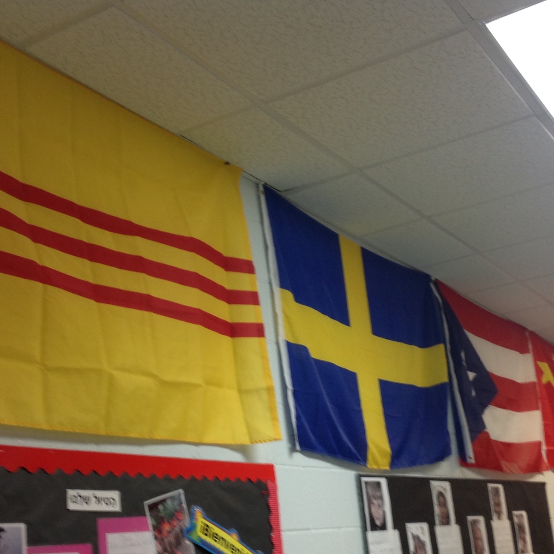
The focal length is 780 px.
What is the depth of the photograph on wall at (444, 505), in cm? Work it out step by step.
Edge pixels: (440, 480), (445, 525)
True size ~ 21.4 cm
Apparent size = sqrt((445 - 440)**2 + (525 - 480)**2) = 45 px
Depth = focal length * true size / apparent size = 780 * 21.4 / 45 = 370.9 cm
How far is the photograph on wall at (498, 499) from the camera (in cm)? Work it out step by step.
Edge pixels: (495, 483), (500, 520)
True size ~ 20.5 cm
Apparent size = sqrt((500 - 495)**2 + (520 - 483)**2) = 37 px
Depth = focal length * true size / apparent size = 780 * 20.5 / 37 = 432.2 cm
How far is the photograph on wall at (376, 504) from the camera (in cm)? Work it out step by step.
Edge pixels: (373, 477), (380, 530)
True size ~ 21.9 cm
Apparent size = sqrt((380 - 373)**2 + (530 - 477)**2) = 53 px
Depth = focal length * true size / apparent size = 780 * 21.9 / 53 = 322.3 cm
